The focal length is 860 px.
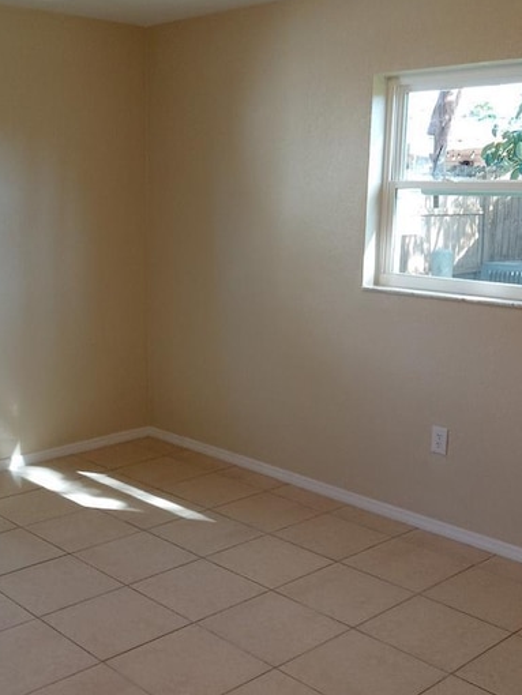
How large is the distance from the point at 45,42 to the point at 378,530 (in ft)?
9.18

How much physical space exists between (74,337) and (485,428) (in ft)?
7.26

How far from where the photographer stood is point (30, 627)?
9.15 feet

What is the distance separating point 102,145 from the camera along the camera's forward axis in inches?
178

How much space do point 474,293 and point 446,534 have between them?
3.36 ft

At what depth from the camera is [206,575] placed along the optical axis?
322 centimetres

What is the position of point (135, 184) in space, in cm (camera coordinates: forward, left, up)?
(470, 69, 89)

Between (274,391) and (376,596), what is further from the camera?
(274,391)

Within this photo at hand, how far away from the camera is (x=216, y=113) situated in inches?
170

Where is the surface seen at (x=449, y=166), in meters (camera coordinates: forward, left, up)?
(3.62, -0.77, 0.74)

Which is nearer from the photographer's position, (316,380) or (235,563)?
(235,563)

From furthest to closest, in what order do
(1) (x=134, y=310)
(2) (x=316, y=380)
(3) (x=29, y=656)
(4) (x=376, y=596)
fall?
(1) (x=134, y=310) > (2) (x=316, y=380) > (4) (x=376, y=596) > (3) (x=29, y=656)

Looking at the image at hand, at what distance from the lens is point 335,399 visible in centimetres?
402

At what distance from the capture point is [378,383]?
3837mm

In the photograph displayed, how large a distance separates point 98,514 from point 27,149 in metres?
1.83

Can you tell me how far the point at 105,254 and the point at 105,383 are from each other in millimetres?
717

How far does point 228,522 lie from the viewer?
3747 mm

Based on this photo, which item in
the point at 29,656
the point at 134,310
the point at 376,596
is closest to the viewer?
the point at 29,656

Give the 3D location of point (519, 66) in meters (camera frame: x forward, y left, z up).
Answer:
(3.33, -0.96, 1.05)

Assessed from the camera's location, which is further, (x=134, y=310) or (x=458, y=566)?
(x=134, y=310)

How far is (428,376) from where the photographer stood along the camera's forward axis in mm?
3651

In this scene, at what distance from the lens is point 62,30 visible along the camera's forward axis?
4238 millimetres

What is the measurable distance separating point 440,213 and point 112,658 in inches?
87.4
